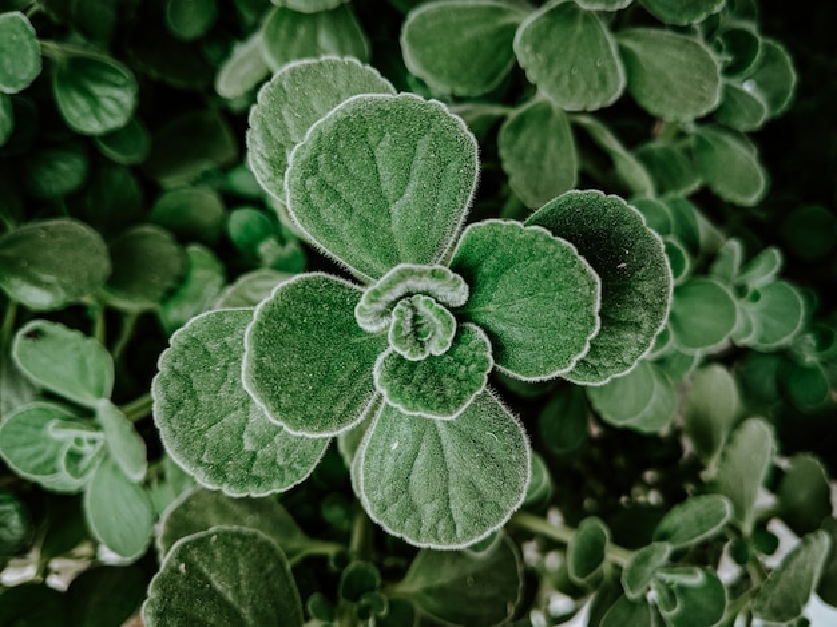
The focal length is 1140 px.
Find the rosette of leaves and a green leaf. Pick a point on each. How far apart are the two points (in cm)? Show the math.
Rosette of leaves: at (403, 316), depth ≈ 23.0 cm
Green leaf: at (618, 277), depth ≈ 23.4 cm
Offset in the image plane ≈ 4.5 cm
Depth offset = 23.4 - 23.0 = 0.4 cm
Straight-line distance = √(offset in the image plane² + depth offset²) = √(4.5² + 0.4²) = 4.5 cm
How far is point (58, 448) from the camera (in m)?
0.29
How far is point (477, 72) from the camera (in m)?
0.30
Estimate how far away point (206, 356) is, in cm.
23.9
